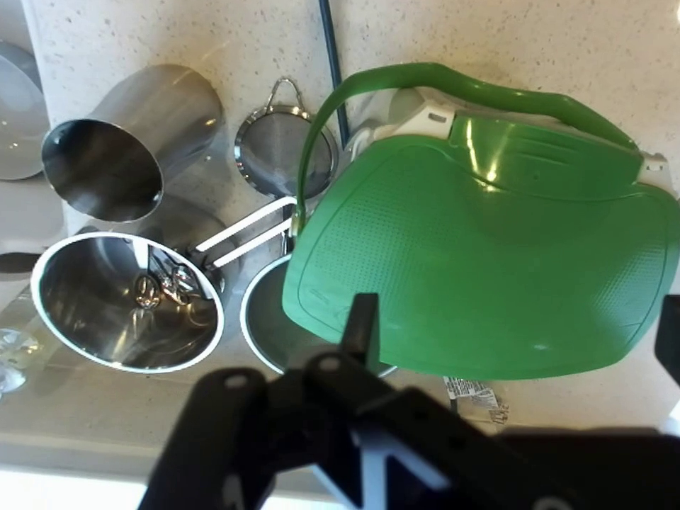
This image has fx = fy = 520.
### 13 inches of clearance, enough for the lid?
Yes

